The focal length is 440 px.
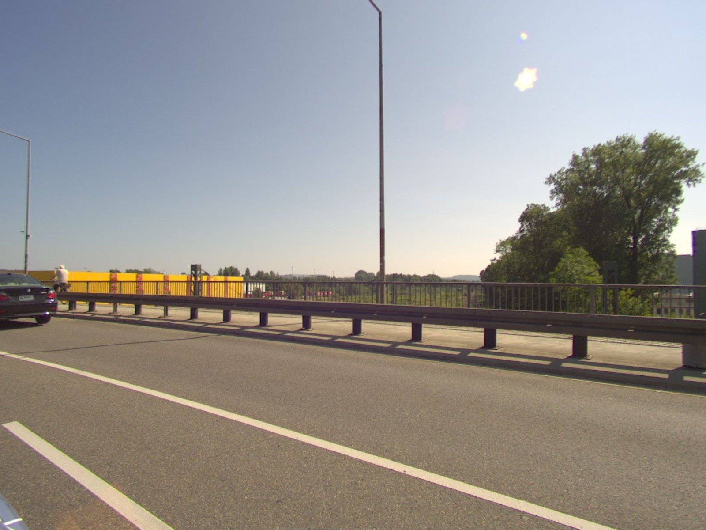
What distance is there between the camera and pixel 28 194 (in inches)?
894

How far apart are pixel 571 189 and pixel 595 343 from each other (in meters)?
83.7

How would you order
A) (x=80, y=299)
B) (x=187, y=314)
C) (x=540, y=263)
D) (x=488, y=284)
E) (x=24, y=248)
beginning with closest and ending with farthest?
(x=488, y=284)
(x=80, y=299)
(x=187, y=314)
(x=24, y=248)
(x=540, y=263)

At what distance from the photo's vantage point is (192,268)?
20.9 meters

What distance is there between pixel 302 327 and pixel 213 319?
348cm

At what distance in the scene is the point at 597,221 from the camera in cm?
7946

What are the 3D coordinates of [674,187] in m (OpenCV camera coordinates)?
(54.39, -12.80, 78.14)

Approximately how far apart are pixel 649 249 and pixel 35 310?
306 feet

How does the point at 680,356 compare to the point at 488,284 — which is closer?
the point at 680,356

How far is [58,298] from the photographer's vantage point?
10.5 m

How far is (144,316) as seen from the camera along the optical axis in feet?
43.4

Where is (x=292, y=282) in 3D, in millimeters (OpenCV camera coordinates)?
(-1882, 524, 13425)

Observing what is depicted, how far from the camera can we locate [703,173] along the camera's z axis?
79.2 m

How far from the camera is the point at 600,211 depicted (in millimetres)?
78963

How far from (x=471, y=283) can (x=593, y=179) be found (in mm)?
81415

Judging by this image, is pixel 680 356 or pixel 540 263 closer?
pixel 680 356

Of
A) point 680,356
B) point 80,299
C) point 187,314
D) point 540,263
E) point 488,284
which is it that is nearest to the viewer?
point 680,356

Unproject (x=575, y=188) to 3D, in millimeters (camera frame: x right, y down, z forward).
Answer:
(39426, -13173, 81009)

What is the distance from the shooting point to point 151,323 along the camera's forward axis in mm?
11773

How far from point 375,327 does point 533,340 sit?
3.41 metres

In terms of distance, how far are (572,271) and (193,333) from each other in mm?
49622

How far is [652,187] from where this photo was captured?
261 feet

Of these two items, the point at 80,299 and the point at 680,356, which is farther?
the point at 80,299
